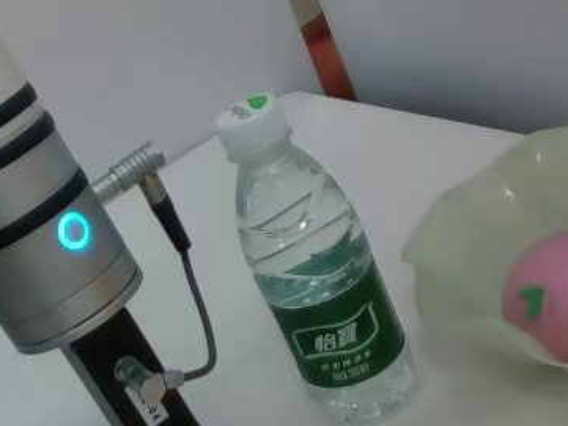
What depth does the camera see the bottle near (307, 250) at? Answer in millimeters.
459 millimeters
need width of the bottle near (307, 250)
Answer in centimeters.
5.7 centimeters
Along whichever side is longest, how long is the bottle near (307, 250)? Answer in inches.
7.1 inches
